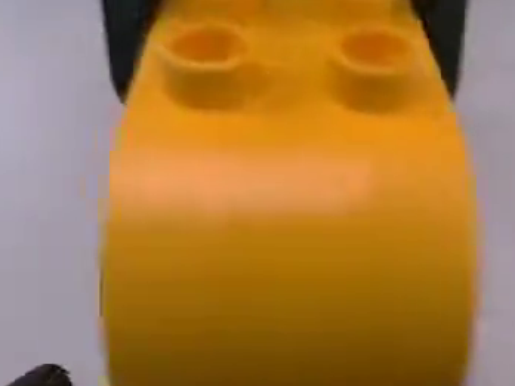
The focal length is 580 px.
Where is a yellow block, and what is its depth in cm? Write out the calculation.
Position in the image: (290, 252)
Opposite edges: (110, 181), (471, 181)
Size in the image = 471 - 110 = 361 px
Actual size: about 3.2 cm
Depth = focal length * actual size / size in the image = 580 * 3.2 / 361 = 5.1 cm
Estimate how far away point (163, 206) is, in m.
0.049
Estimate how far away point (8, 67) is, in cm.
19.5
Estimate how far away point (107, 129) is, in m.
0.173
